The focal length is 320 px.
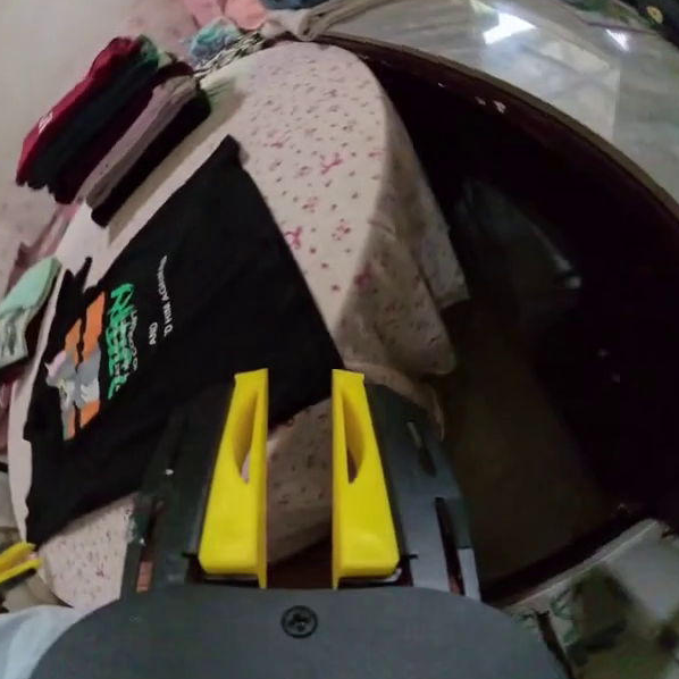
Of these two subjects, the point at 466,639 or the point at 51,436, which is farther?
the point at 51,436

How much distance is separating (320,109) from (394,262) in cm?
25.0

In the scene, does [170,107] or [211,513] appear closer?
[211,513]

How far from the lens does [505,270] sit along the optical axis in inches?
25.61

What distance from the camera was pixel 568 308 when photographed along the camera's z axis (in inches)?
20.86

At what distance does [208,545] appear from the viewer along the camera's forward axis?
54 mm

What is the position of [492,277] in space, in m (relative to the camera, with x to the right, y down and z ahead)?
(0.348, -0.144, 0.684)

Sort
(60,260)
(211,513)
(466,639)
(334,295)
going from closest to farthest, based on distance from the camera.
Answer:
(466,639) < (211,513) < (334,295) < (60,260)

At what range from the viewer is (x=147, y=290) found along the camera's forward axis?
0.373 meters

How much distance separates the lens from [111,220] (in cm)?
58.1

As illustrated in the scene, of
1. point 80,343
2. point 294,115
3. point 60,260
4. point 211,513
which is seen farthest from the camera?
point 60,260

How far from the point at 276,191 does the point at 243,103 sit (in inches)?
12.49

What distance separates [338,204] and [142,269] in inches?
12.17

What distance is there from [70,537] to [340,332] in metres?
0.521

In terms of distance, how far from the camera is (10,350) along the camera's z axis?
0.575 m

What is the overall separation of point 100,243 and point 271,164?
503 millimetres

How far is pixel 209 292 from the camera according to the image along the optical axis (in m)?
0.306

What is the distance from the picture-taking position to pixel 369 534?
6.2 centimetres

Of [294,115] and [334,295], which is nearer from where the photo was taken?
[334,295]

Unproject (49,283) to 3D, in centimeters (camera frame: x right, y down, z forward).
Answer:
(-83.4, -19.4, 67.7)

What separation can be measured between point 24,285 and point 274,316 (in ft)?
3.248

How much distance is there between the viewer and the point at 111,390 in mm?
345

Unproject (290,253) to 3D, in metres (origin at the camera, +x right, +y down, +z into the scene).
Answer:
(-0.043, -0.077, 0.279)
